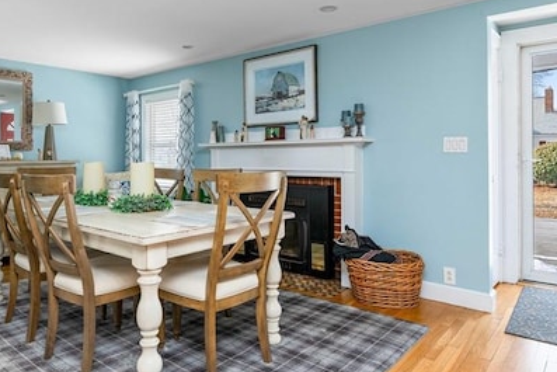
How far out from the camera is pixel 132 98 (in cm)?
537

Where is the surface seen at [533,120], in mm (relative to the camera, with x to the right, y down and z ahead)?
(2102, -562, 3852)

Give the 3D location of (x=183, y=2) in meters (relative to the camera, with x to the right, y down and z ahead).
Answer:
(-0.68, -1.31, 2.96)

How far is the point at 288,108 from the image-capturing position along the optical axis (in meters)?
4.17

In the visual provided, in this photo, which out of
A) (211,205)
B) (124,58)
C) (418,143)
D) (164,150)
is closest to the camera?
(211,205)

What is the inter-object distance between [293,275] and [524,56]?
2.68 metres

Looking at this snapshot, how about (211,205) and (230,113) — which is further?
(230,113)

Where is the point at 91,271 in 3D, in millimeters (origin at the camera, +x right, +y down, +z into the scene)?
(-880, 400, 1997)

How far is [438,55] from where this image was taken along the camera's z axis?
3.34 metres

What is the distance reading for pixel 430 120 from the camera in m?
3.42

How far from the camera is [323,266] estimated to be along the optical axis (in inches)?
153

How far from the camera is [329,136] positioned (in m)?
3.89

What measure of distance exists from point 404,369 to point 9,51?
4.42 meters

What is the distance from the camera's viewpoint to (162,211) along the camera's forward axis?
2.55 m

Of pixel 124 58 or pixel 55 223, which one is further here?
pixel 124 58

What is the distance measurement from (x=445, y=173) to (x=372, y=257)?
824 millimetres

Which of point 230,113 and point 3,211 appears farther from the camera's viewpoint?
point 230,113

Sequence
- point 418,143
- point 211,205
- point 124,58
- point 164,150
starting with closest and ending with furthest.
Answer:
point 211,205 < point 418,143 < point 124,58 < point 164,150

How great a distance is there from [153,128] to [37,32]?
212 centimetres

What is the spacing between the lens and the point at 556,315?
125 inches

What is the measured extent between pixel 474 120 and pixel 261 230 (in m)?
1.82

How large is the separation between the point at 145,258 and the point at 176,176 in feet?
5.39

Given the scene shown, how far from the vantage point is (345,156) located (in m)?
3.67
